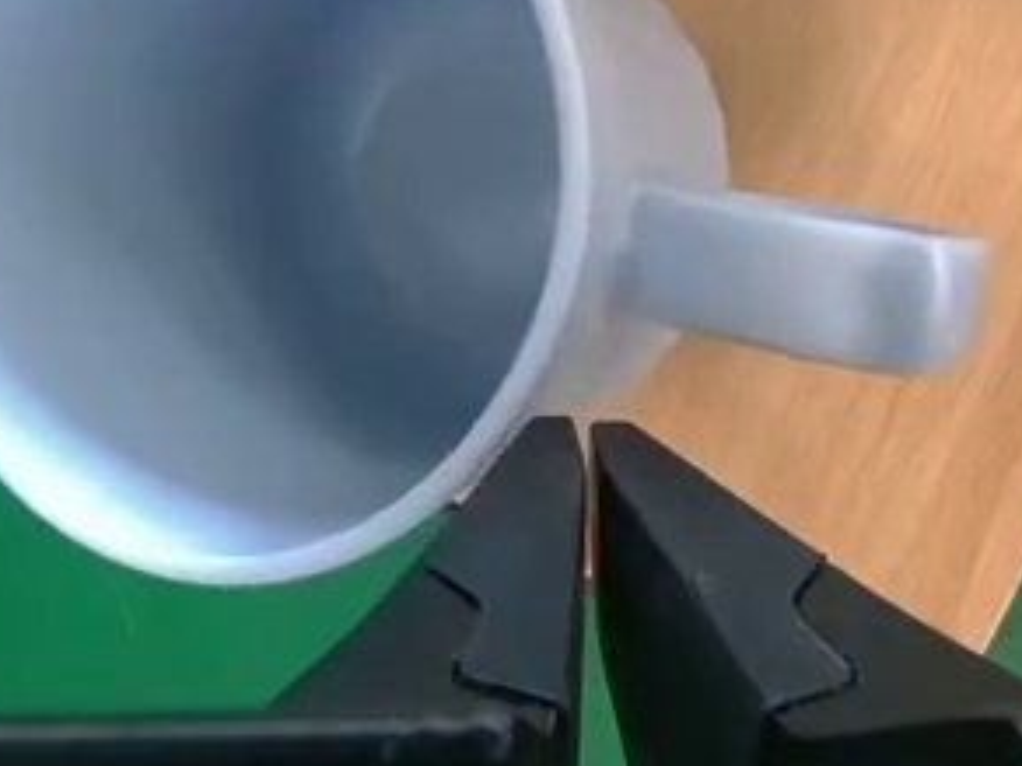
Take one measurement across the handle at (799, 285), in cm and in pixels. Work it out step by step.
True span ~ 1.2 cm
Endpoints: (786, 352), (816, 208)
Apparent span = sqrt((816 - 786)**2 + (352 - 208)**2) = 147 px
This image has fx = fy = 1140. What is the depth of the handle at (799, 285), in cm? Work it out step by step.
Depth = focal length * true span / apparent span = 1140 * 1.2 / 147 = 9.3 cm
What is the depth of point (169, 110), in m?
0.150
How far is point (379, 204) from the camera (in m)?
0.170
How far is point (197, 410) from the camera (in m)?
0.137
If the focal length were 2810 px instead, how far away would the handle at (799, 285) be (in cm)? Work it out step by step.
Depth = focal length * true span / apparent span = 2810 * 1.2 / 147 = 22.9 cm
